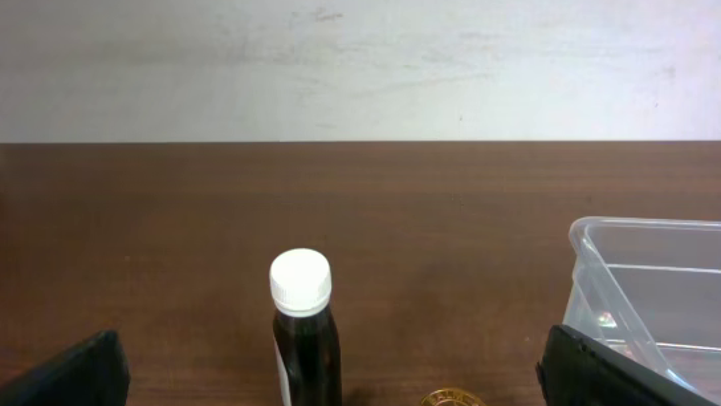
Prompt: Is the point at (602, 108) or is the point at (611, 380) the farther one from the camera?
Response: the point at (602, 108)

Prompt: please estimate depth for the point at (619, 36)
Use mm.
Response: roughly 560 mm

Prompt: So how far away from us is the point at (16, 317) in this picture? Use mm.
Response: roughly 323 mm

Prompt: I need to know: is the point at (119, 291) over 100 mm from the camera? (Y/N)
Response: Y

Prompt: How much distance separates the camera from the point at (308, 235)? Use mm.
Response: roughly 425 mm

